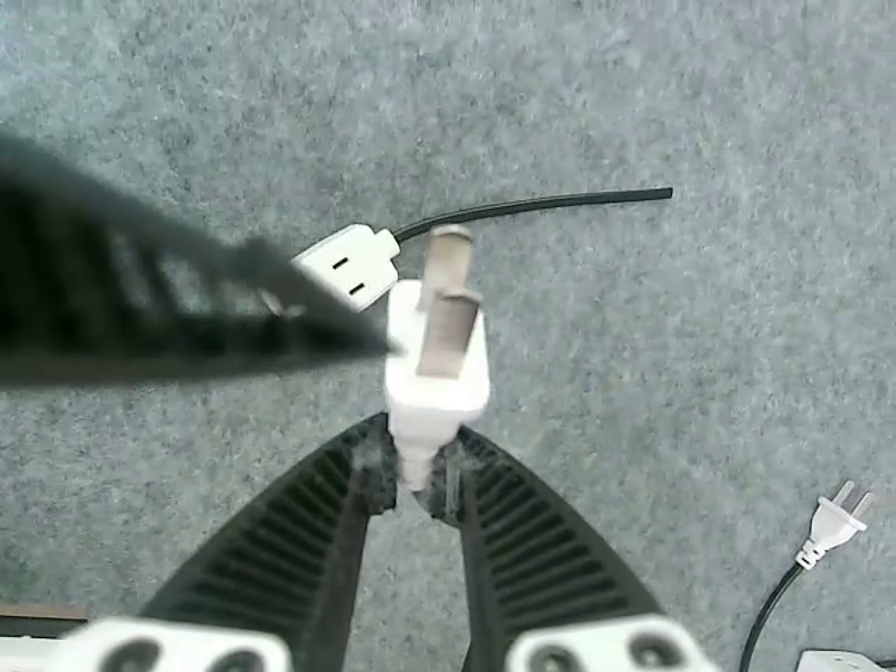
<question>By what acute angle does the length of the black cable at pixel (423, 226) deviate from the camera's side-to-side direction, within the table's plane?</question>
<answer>Roughly 9°</answer>
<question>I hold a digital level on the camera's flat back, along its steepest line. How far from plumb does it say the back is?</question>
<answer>Roughly 74°</answer>
